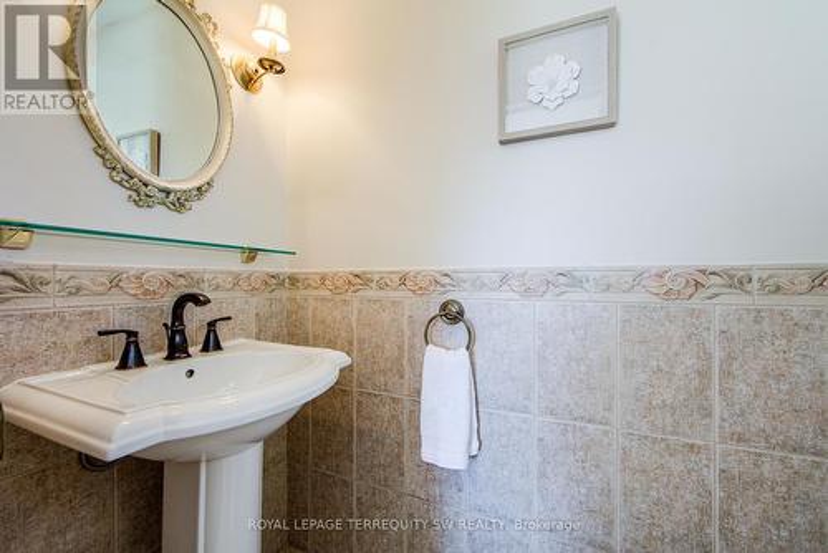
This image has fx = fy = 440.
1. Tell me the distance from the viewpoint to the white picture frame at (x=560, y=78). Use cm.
Around 99.5 cm
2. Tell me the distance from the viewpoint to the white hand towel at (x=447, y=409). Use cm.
Around 103.0 cm
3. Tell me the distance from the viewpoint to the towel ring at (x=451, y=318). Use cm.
Around 108.0 cm
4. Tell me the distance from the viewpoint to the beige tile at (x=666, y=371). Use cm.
Around 91.4 cm
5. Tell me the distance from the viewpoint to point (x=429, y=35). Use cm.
Around 114.6 cm
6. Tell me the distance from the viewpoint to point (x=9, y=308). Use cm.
Around 77.8 cm
